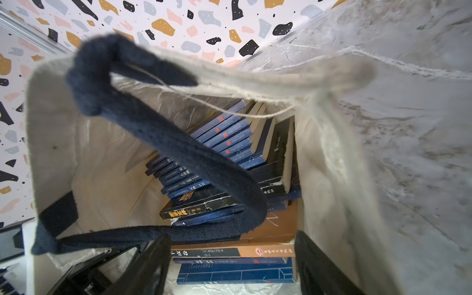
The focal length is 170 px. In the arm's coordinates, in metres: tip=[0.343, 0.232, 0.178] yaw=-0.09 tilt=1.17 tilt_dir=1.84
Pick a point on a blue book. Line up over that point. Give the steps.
Blue book: at (205, 272)
Spot straight below the gripper: (289, 249)
Offset right in the image ≈ -0.138 m
Offset up in the image ≈ -0.021 m
Image right, in the arm's axes = (cos(yaw), sin(yaw)) = (cos(-0.09), sin(-0.09)) = (0.996, -0.090)
Image up, in the arm's axes = (-sin(yaw), cos(yaw)) = (0.090, 0.996)
Move = offset right * image right + offset up * image up = -0.138 * (0.996, -0.090) + (-0.021) * (0.090, 0.996) = (-0.139, -0.008) m
New position = tip + move = (0.343, 0.232) + (-0.139, -0.008) = (0.204, 0.224) m
Distance to move = sqrt((-0.139)^2 + (-0.008)^2) = 0.139 m
Lined up before moving (within 0.02 m)? 0.139 >= 0.02, so no
